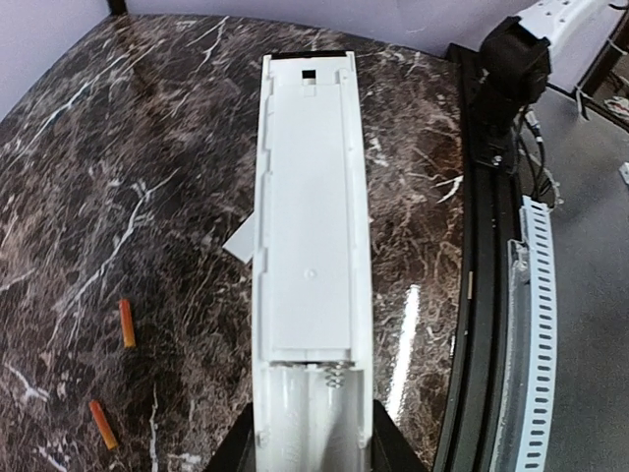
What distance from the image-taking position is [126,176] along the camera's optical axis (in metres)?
0.336

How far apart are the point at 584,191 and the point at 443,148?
0.243 m

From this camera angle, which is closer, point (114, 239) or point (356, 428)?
point (356, 428)

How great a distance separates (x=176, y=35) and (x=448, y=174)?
19.07 inches

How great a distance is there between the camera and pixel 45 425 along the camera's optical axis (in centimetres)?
21.0

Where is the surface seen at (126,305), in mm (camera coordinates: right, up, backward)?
(-158, -60, -264)

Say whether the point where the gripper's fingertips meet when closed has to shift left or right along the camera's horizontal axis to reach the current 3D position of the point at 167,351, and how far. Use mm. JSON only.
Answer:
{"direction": "left", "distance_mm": 119}

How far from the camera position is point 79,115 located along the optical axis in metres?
0.381

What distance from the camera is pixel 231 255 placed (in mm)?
302

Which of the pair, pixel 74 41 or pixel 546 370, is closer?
pixel 546 370

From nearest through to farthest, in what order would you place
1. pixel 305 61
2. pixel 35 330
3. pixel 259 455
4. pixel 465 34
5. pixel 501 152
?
pixel 259 455, pixel 305 61, pixel 35 330, pixel 501 152, pixel 465 34

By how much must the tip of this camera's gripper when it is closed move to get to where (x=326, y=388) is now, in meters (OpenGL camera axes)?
(0.003, 0.014, 0.009)

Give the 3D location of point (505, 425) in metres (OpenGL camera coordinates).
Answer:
(0.182, -0.171, -0.237)

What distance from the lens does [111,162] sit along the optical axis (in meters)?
0.343

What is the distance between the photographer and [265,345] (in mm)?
76

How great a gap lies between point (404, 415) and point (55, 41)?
808mm

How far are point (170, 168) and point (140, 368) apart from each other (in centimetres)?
20.9

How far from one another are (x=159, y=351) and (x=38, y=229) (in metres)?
0.210

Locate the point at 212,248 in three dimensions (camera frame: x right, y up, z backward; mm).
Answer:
(-86, -10, -304)

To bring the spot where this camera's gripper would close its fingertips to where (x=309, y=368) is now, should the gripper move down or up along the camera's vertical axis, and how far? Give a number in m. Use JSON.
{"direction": "up", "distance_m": 0.021}

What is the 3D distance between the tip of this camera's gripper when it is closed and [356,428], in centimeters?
1.7

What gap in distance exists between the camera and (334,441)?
8.1 centimetres

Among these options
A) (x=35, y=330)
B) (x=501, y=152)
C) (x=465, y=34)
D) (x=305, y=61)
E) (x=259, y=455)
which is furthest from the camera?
(x=465, y=34)

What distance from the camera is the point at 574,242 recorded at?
333 mm

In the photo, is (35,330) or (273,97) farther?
(35,330)

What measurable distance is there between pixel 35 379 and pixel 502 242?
1.629 feet

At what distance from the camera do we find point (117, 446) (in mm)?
214
